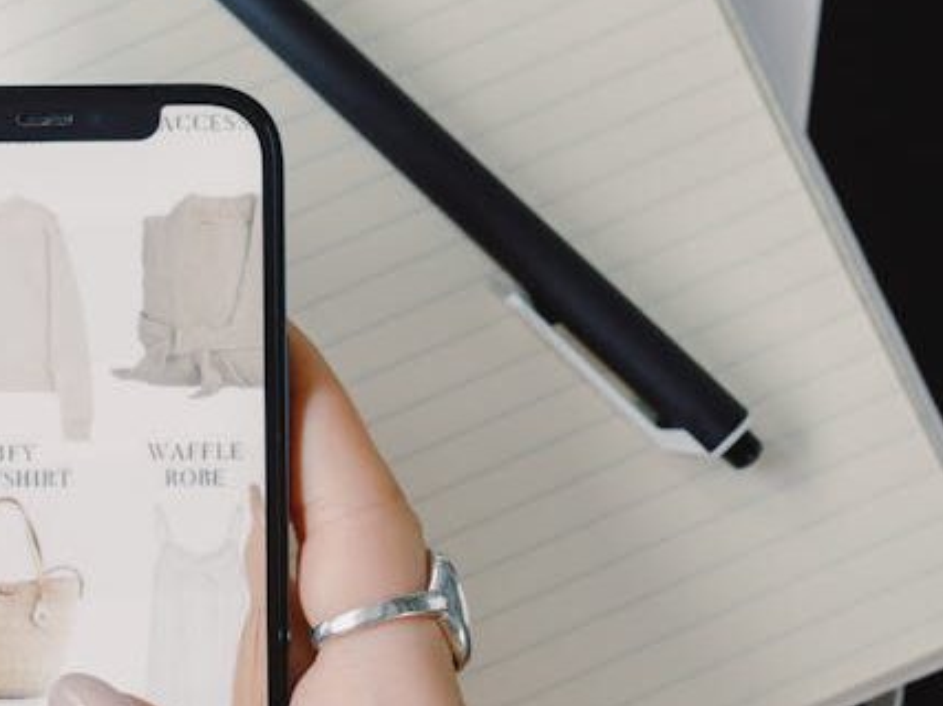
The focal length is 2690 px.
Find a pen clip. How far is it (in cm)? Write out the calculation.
Location: (599, 376)
Endpoints: (495, 283), (705, 457)
Size in the image = √((705 - 495)² + (457 - 283)²) = 273 px
Actual size ≈ 4.1 cm
Depth = focal length · actual size / size in the image = 2690 · 4.1 / 273 = 40.4 cm
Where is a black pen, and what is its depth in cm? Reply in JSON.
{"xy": [447, 184], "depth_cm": 40.6}
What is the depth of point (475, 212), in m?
0.406
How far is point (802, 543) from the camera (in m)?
0.407
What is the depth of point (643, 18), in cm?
41.5
